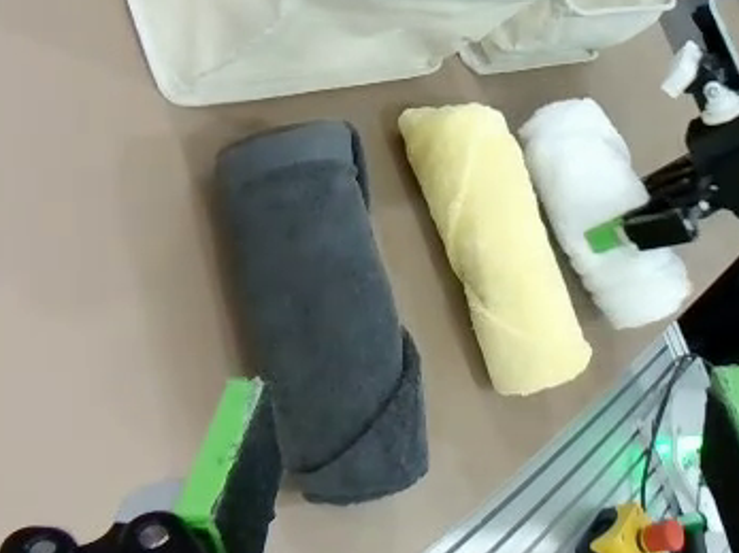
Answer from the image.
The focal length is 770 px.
How far does the dark grey towel seen at (337, 358) extend at its longest?
A: 20.1 centimetres B: 10.2 centimetres C: 5.2 centimetres
Answer:
A
How far does the pale yellow towel seen at (465, 156) extend at its longest?
A: 4.8 centimetres B: 44.7 centimetres C: 10.0 centimetres D: 21.2 centimetres
Answer:
D
Please determine how far apart the pale yellow towel seen at (465, 156) and the dark grey towel seen at (337, 358) are.
A: 8.3 centimetres B: 32.4 centimetres C: 13.0 centimetres D: 20.5 centimetres
Answer:
D
